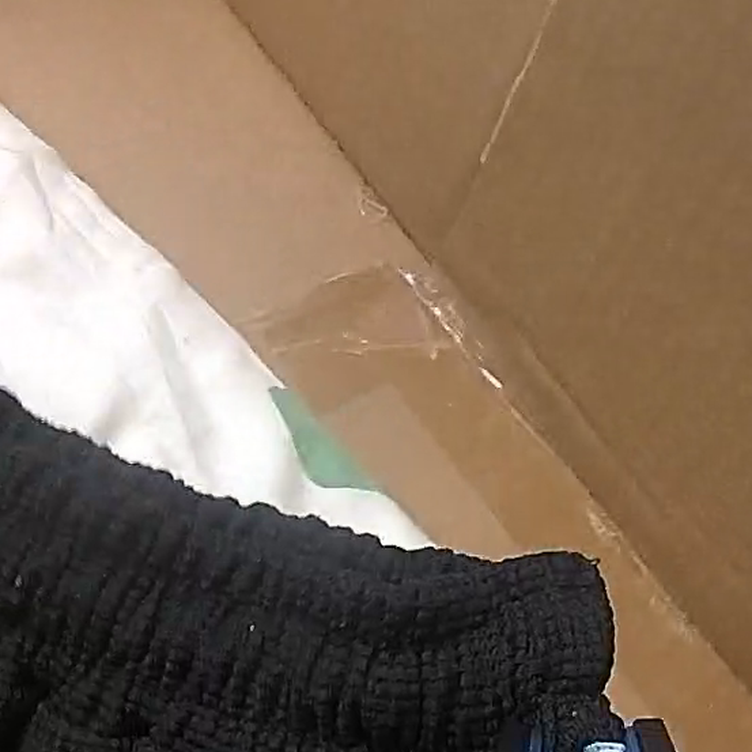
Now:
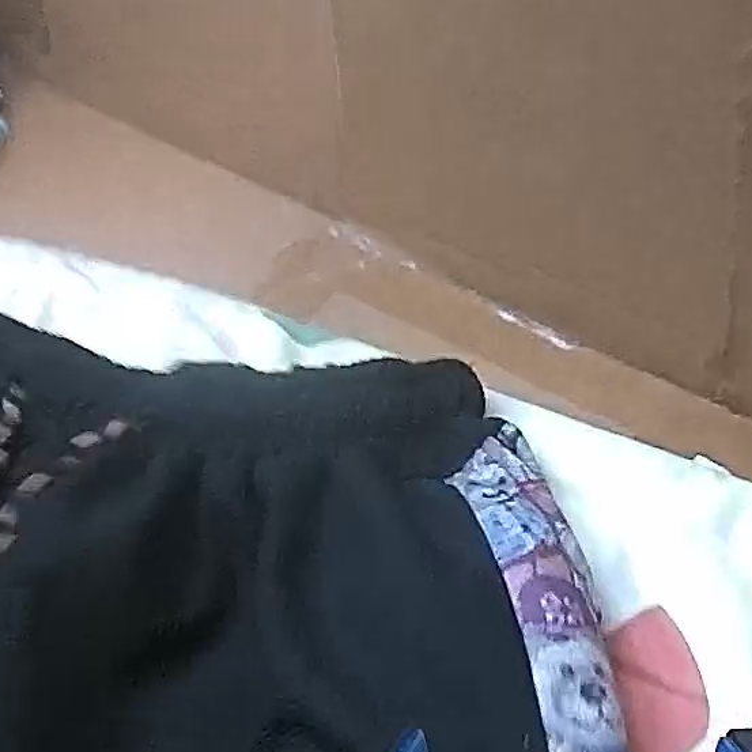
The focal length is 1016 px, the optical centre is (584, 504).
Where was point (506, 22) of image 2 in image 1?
out of view
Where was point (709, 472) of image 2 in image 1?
out of view
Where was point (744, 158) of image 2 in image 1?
out of view
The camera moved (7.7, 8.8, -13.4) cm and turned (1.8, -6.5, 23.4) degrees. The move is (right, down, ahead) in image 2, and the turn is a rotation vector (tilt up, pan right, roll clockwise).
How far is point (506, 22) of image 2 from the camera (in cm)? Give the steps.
In image 1: out of view, so can't triangulate
Depth ≈ 33.2 cm
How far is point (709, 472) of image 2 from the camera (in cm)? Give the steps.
In image 1: out of view, so can't triangulate
Depth ≈ 35.3 cm
